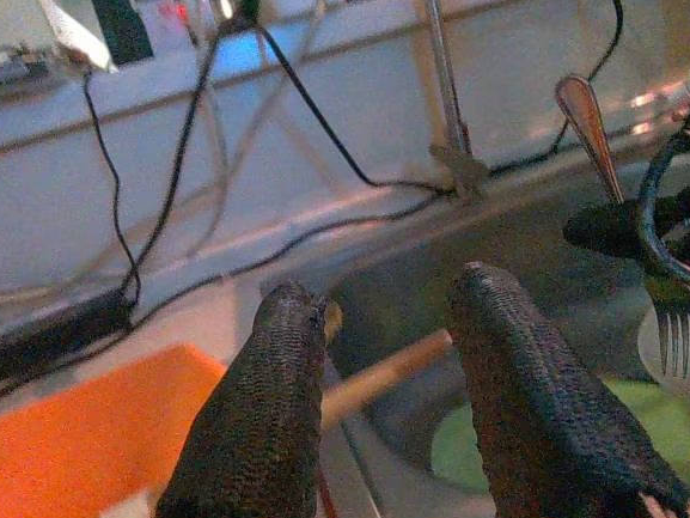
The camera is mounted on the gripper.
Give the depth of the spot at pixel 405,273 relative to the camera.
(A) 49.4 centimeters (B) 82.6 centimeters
(A)
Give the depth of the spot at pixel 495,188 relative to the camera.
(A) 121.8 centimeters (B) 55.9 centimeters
(B)
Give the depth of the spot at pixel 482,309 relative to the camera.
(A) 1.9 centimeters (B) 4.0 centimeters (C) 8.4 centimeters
(C)
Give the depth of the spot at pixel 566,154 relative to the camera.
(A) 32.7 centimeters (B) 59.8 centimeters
(B)
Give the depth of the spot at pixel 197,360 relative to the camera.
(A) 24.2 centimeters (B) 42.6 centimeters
(A)
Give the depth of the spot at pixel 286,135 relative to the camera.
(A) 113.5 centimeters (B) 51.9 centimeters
(B)
